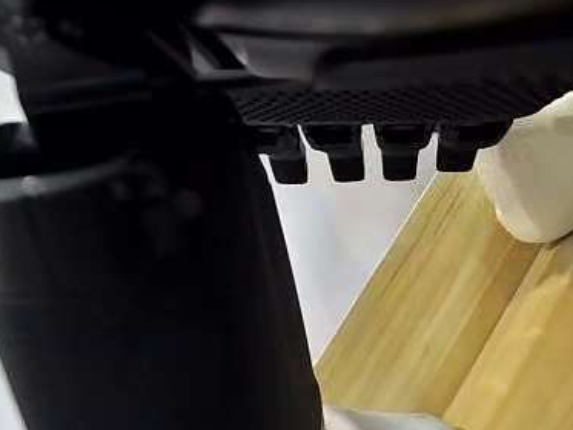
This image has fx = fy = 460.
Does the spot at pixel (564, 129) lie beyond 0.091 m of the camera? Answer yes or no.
yes

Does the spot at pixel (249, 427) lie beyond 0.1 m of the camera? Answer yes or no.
no

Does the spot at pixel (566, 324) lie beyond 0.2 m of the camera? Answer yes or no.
no

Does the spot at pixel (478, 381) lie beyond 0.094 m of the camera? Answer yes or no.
yes

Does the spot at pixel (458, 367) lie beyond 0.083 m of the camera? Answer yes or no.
yes

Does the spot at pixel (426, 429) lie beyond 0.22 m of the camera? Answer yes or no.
no

